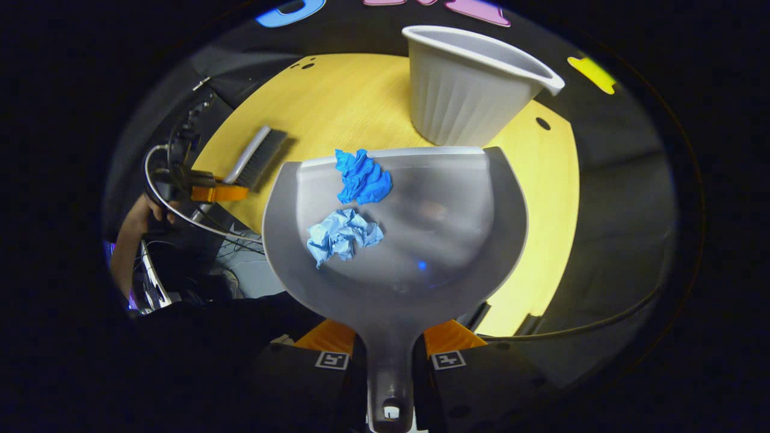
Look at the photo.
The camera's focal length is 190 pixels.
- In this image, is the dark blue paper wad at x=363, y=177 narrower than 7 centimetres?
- Yes.
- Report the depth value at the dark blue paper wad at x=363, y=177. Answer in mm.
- The z-distance from the camera to the dark blue paper wad at x=363, y=177 is 151 millimetres.
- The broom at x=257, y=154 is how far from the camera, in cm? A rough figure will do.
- From where the picture was taken, the broom at x=257, y=154 is about 17 centimetres away.
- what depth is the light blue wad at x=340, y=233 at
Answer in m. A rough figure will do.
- Seen from the camera, the light blue wad at x=340, y=233 lies at a depth of 0.15 metres.
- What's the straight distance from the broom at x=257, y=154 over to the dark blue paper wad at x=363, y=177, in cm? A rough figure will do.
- The real-world distance between the broom at x=257, y=154 and the dark blue paper wad at x=363, y=177 is approximately 14 centimetres.
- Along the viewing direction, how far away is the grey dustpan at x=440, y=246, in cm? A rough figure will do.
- Relative to the camera, the grey dustpan at x=440, y=246 sits at a depth of 14 centimetres.
